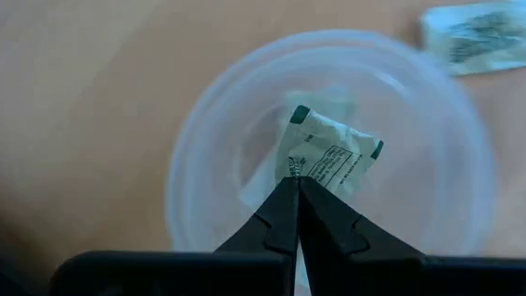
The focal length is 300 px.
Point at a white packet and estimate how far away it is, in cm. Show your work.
Location: (483, 36)
Edge pixels: (481, 3), (489, 71)
Span in pixels = sqrt((489 - 481)^2 + (71 - 3)^2) = 68 px
Physical span ≈ 3.2 cm
Depth = focal length * physical span / span in pixels = 300 * 3.2 / 68 = 14.1 cm
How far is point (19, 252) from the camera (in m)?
0.134
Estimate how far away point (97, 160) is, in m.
0.131
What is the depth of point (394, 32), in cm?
13.7
